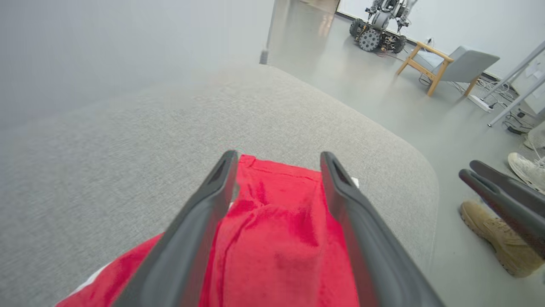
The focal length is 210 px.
### how far away is the wooden chair near (451,68) from the camera in this shot
(Unit: millimeters)
1552 millimeters

### Identify the one closer to the camera: the spot at (495,11) or the spot at (481,270).
The spot at (481,270)

### Measure the straight-line distance from the wooden chair near (451,68) to the spot at (425,226). (Unit: millimeters)
1888 millimeters

### From the camera, how far is the spot at (242,187)? (Unit: millimeters)
192 millimeters

### Range to the spot at (425,226)? (Unit: millimeters)
279 millimeters

